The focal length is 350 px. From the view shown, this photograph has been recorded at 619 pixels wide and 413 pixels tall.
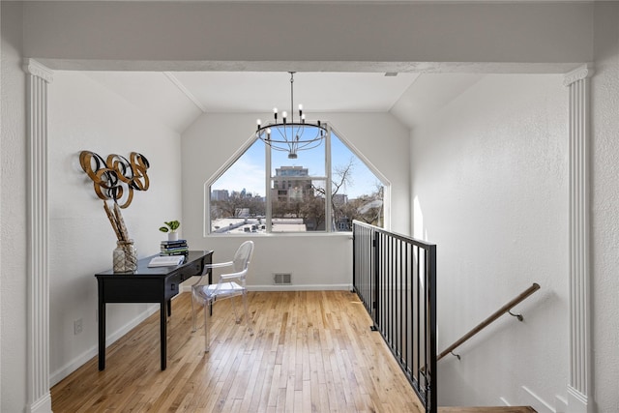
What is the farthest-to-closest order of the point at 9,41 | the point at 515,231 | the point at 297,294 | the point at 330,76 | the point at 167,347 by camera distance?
1. the point at 297,294
2. the point at 330,76
3. the point at 167,347
4. the point at 515,231
5. the point at 9,41

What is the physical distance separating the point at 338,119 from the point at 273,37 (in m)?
3.38

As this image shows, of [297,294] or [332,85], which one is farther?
[297,294]

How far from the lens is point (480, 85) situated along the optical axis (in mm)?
3178

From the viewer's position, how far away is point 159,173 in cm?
440

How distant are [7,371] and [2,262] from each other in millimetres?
559

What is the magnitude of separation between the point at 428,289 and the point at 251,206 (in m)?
3.86

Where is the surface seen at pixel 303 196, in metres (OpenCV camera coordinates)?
(-0.10, -0.15, 5.39)

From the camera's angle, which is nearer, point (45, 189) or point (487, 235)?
point (45, 189)

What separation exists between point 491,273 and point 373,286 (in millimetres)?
1088

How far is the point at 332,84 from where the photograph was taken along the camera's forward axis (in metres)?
4.08

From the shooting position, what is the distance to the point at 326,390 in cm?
241

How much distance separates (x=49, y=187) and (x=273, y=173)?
10.3ft

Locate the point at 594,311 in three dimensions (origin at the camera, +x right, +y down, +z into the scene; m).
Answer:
(1.55, 0.57, 1.90)

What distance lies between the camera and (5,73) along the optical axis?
5.76ft

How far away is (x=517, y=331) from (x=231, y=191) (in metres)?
4.06

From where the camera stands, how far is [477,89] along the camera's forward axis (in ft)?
10.6

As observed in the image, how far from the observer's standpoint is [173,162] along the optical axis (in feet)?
16.0

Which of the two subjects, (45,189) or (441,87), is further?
(441,87)

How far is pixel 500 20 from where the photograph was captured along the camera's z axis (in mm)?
1914

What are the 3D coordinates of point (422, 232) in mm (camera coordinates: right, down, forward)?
(1506, 349, 4668)

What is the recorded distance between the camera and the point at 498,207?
287 centimetres

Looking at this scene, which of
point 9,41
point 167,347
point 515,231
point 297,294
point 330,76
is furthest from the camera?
point 297,294
